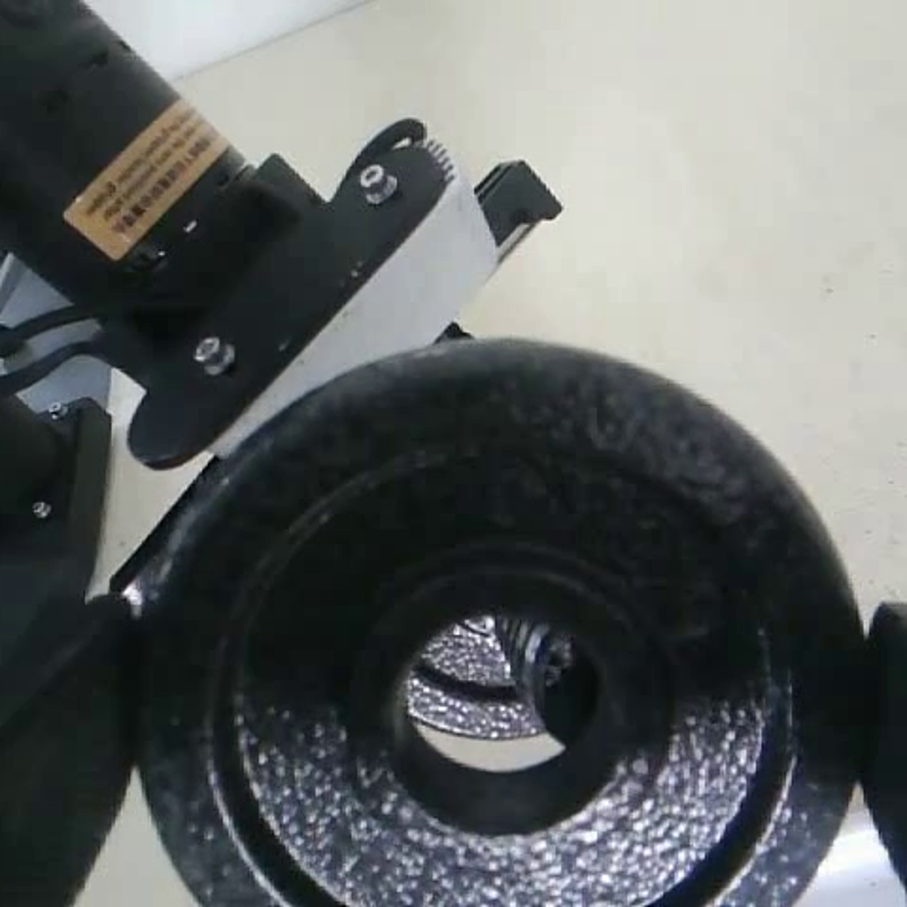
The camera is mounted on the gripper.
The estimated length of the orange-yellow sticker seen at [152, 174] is 3.5cm.
